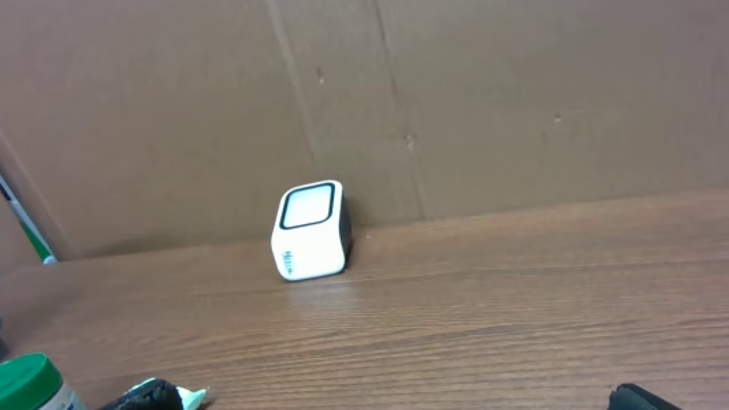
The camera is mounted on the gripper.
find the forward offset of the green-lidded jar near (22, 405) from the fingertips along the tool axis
~0.17 m.
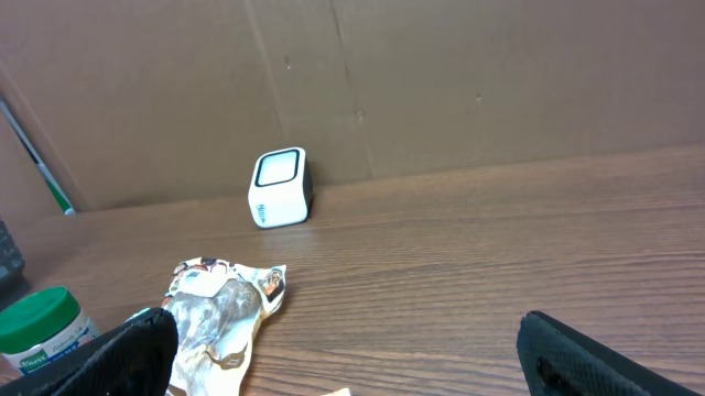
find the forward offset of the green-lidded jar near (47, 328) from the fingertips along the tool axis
~0.17 m.
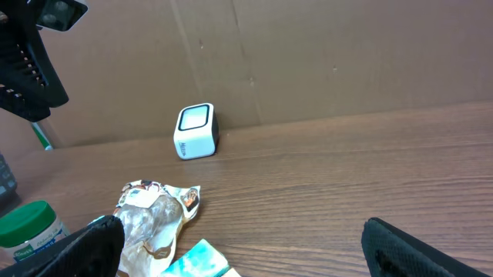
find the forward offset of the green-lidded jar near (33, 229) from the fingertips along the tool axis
~0.17 m.
